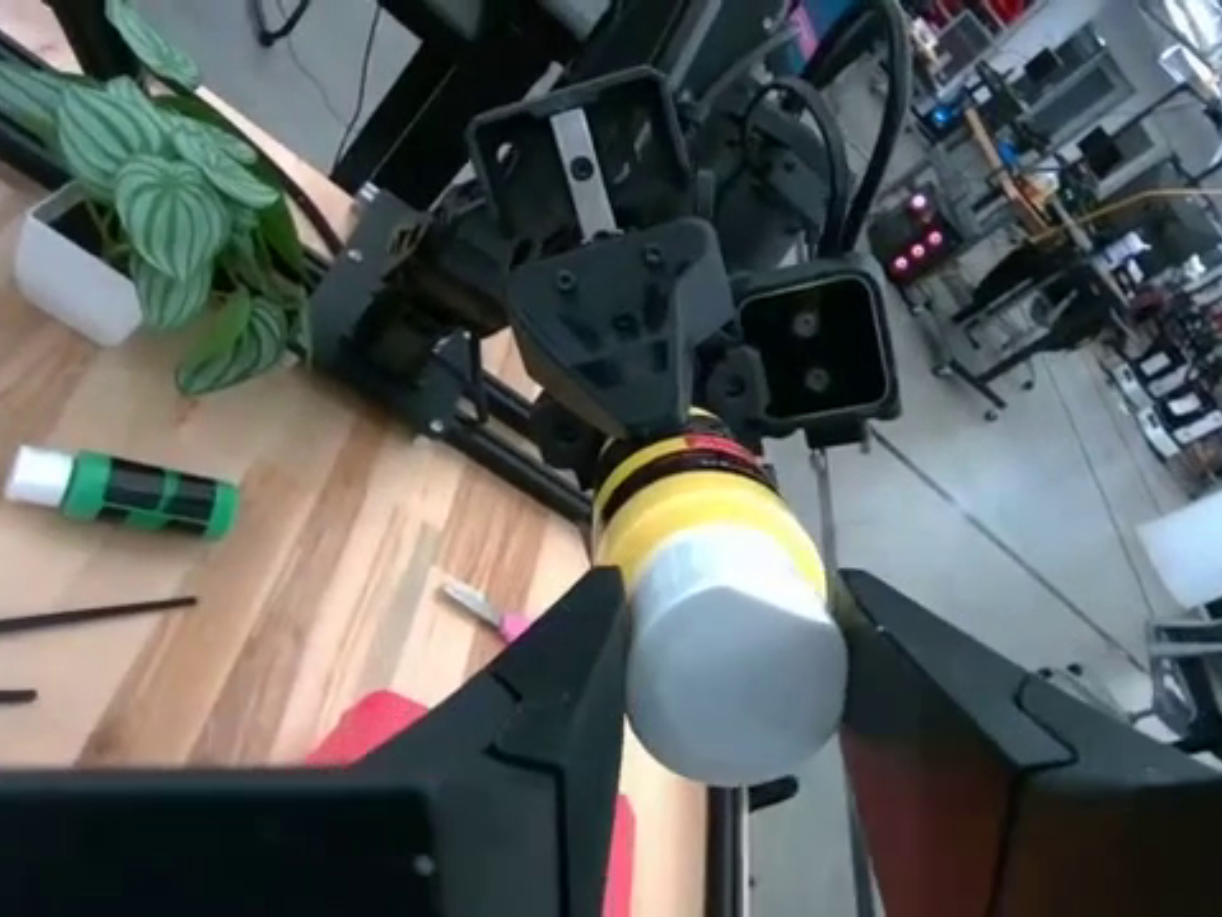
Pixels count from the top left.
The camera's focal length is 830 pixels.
What's the camera depth reading for the paint bottle @ column 105, row 487 in mm? Just the number. 409
How much jaw opening does the paint bottle @ column 105, row 487 require in mm? Just the number. 32
